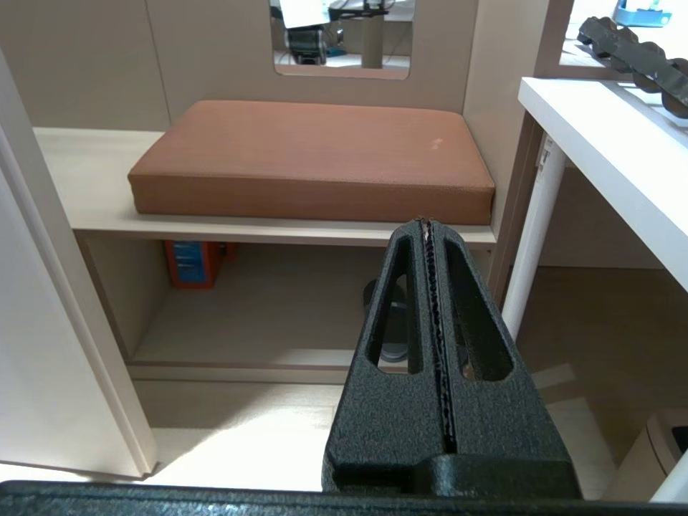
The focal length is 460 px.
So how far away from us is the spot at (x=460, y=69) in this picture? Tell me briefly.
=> It's about 1176 millimeters away.
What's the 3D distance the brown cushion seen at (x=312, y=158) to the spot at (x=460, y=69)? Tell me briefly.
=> Best guess: 511 millimeters.
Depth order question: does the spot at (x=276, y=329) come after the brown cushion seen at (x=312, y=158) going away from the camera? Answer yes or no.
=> Yes.
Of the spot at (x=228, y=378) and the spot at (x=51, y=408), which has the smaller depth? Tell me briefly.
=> The spot at (x=51, y=408) sits closer.
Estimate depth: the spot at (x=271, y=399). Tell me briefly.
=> Close to 1101 millimeters.
